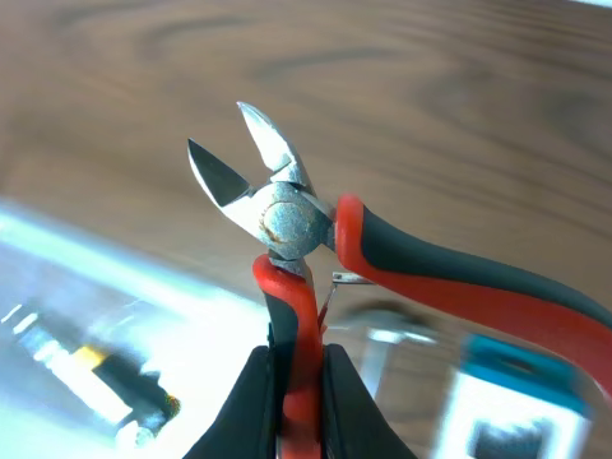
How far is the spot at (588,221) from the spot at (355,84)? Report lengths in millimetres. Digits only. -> 196
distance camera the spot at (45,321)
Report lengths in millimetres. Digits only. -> 356
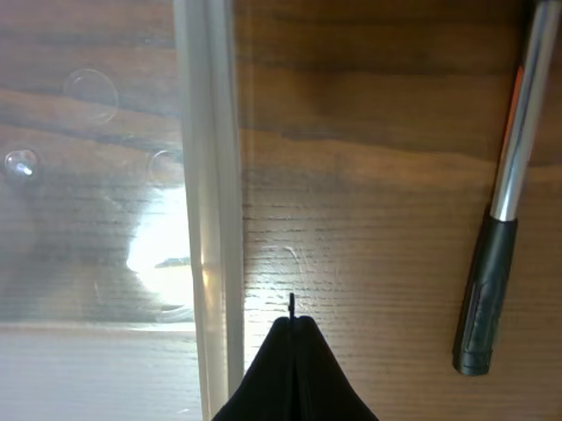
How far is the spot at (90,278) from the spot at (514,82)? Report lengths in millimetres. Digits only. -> 198
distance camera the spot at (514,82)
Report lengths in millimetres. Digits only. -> 142
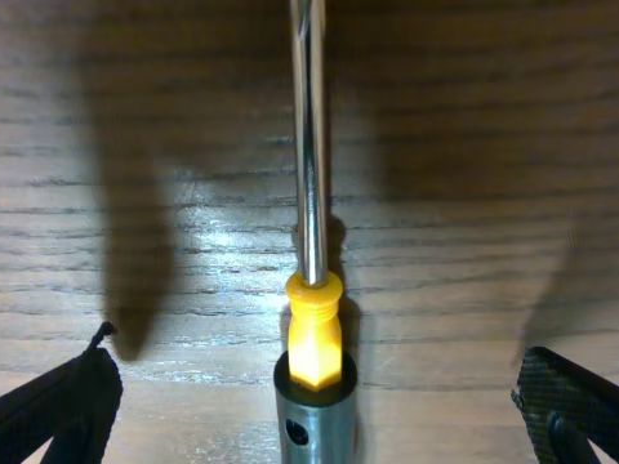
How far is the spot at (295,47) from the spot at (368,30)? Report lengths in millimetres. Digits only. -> 11
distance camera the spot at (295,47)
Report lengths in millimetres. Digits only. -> 64
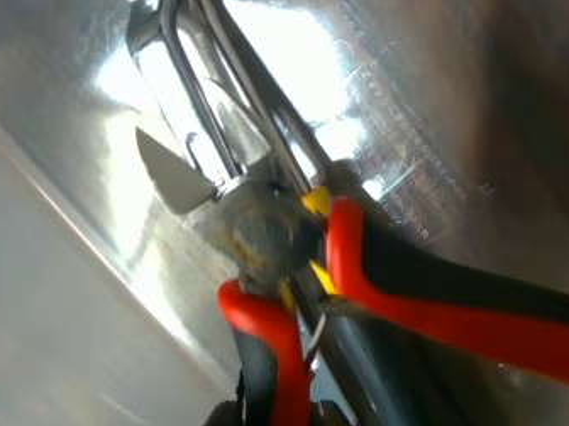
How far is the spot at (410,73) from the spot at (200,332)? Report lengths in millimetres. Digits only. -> 97
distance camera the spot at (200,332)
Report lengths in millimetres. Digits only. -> 166
